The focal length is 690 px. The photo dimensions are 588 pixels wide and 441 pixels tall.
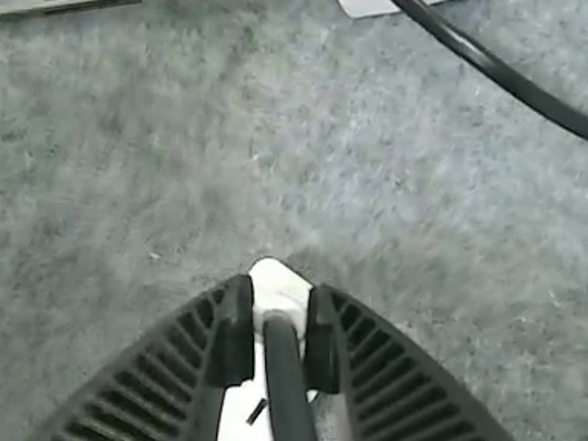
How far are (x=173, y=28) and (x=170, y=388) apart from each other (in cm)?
12.8

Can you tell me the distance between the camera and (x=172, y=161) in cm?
19.3

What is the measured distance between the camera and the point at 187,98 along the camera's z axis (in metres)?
0.196

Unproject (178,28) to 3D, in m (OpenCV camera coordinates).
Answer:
(-0.033, -0.056, 0.200)

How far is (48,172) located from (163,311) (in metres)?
0.051

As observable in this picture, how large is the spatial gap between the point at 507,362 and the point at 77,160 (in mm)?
128

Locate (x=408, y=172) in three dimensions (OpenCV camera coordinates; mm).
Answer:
(31, -13, 187)

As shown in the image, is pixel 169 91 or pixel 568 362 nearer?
pixel 568 362

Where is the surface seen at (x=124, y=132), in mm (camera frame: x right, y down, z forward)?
(-47, -25, 196)

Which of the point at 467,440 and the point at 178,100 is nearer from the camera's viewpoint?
the point at 467,440

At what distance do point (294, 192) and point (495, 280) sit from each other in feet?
0.192

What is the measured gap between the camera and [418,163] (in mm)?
187

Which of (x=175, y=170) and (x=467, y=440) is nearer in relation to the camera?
(x=467, y=440)

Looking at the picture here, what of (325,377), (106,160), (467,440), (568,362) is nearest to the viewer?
(467,440)

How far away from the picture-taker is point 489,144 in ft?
0.612

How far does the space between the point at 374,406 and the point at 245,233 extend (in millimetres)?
96

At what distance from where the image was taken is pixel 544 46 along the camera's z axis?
0.190 m

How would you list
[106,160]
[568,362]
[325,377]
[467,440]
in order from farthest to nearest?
1. [106,160]
2. [568,362]
3. [325,377]
4. [467,440]

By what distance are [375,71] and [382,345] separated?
10.3 cm

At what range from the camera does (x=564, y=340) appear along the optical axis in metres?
0.176

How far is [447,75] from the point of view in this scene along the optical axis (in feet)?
0.627

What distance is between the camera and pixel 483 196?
0.605 feet

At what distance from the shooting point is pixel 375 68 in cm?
19.3
